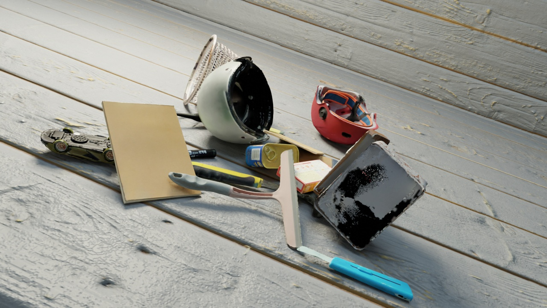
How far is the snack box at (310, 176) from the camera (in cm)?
88.4
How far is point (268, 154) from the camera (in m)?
0.896
